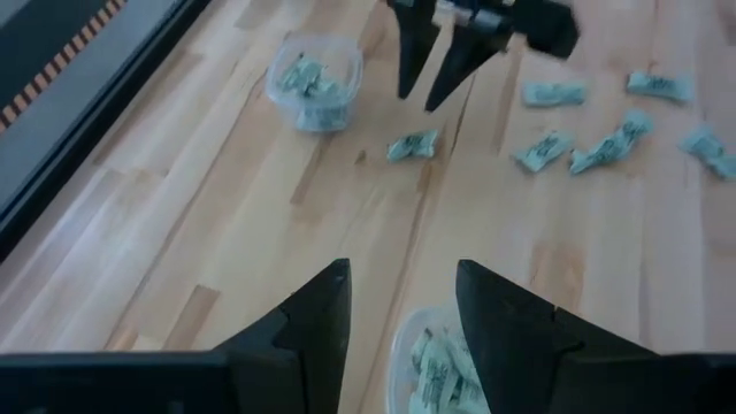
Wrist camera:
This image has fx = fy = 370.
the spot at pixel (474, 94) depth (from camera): 392 millimeters.
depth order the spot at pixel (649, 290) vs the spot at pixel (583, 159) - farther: The spot at pixel (583, 159).
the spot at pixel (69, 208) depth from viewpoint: 359 millimeters.
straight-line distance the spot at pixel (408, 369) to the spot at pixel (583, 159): 246 millimeters.
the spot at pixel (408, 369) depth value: 246 millimeters.
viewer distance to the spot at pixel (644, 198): 330 millimeters.
